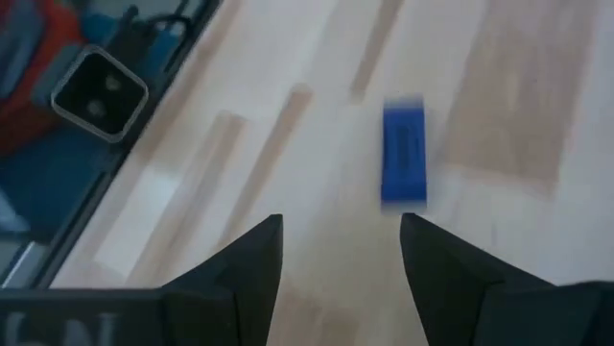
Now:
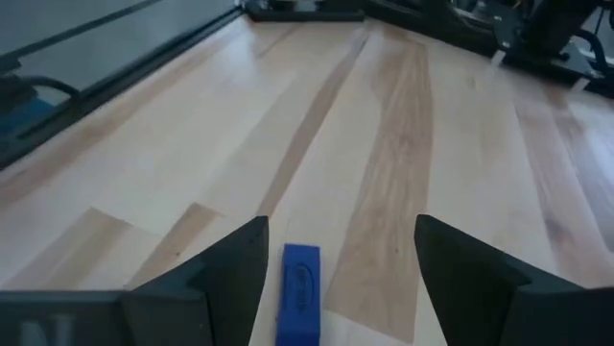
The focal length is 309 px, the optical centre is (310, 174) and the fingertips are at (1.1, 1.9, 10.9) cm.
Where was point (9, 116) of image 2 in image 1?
[148, 56]
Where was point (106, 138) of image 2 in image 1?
[215, 54]
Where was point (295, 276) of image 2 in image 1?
[395, 135]
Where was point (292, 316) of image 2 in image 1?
[395, 171]
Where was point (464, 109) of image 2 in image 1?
out of view
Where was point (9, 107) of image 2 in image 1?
[144, 48]
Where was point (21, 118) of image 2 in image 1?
[159, 53]
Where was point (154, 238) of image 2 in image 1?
[267, 124]
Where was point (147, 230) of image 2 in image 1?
[259, 118]
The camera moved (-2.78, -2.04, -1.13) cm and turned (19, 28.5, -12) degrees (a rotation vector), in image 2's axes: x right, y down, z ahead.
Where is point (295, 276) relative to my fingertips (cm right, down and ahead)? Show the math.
In image 1: (395, 135)
Lens distortion: small
Corrected for the turn = (395, 135) rotated by (-19, -28.5, 12) degrees = (233, 242)
Shift in x = 233 − 295 = -62 px
Pixels from centre = 233 − 310 = -77 px
Depth = (focal length × move right − pixels from centre × move ahead) / shift = (309 × (-2.78) − (-77) × (-1.13)) / (-62) = (-859.02 − 87.01) / (-62) = -946.03 / (-62) = 15.3 cm
Right of the camera = (x − centre x) × depth / focal length = (295 − 310) × 15.3 / 309 = -0.7 cm
Down from the camera = (y − centre y) × depth / focal length = (276 − 174) × 15.3 / 309 = 5.1 cm
From the fingertips = (right, down, depth) − fingertips = (-0.7, 5.1, 15.3) − (1.1, 1.9, 10.9) = (-1.8, 3.2, 4.4) cm
Between the fingers? no
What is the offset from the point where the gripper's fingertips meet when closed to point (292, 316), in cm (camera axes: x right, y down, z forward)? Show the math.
In image 1: (395, 171)
Lens distortion: small
Corrected for the turn = (395, 171) rotated by (-19, -28.5, 12) degrees = (225, 280)
Shift in x = 225 − 292 = -67 px
Pixels from centre = 225 − 310 = -85 px
Depth = (focal length × move right − pixels from centre × move ahead) / shift = (309 × (-2.78) − (-85) × (-1.13)) / (-67) = (-859.02 − 96.05) / (-67) = -955.07 / (-67) = 14.3 cm
Right of the camera = (x − centre x) × depth / focal length = (292 − 310) × 14.3 / 309 = -0.8 cm
Down from the camera = (y − centre y) × depth / focal length = (316 − 174) × 14.3 / 309 = 6.6 cm
From the fingertips = (right, down, depth) − fingertips = (-0.8, 6.6, 14.3) − (1.1, 1.9, 10.9) = (-1.9, 4.7, 3.4) cm
Between the fingers? no
